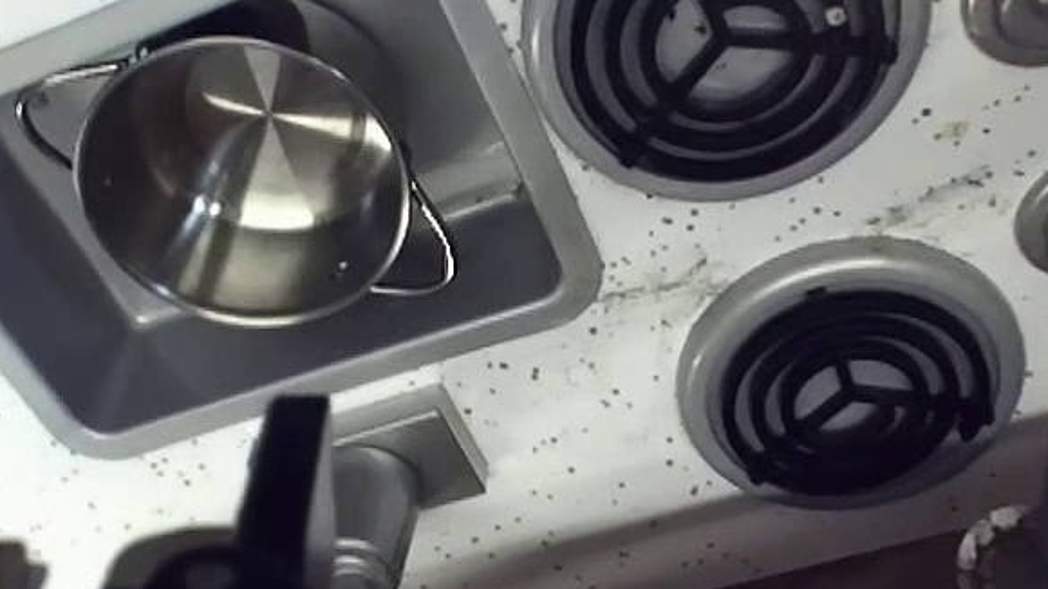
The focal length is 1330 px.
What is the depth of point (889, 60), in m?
0.443
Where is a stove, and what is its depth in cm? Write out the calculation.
Location: (848, 373)
Edge pixels: (681, 411), (1020, 336)
Apparent span = √((1020 - 681)² + (411 - 336)²) = 347 px
Actual span ≈ 13.2 cm
Distance = focal length × actual span / apparent span = 1330 × 13.2 / 347 = 50.6 cm
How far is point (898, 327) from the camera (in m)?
0.500
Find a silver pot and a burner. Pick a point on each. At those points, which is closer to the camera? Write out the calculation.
Silver pot: at (246, 186), depth ≈ 52.9 cm
Burner: at (729, 6), depth ≈ 43.7 cm
Compare the depths: 43.7 < 52.9
Answer: burner
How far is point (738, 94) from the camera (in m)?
0.462
